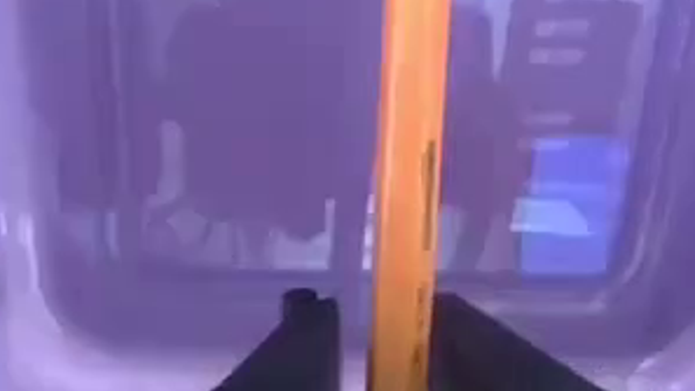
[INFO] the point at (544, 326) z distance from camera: 0.136 meters
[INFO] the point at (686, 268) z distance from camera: 0.133 meters
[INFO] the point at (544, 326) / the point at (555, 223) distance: 0.019 meters
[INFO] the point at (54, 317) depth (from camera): 0.127 meters
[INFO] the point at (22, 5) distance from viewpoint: 0.109 meters
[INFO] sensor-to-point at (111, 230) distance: 0.123 meters
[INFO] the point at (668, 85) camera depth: 0.122 meters
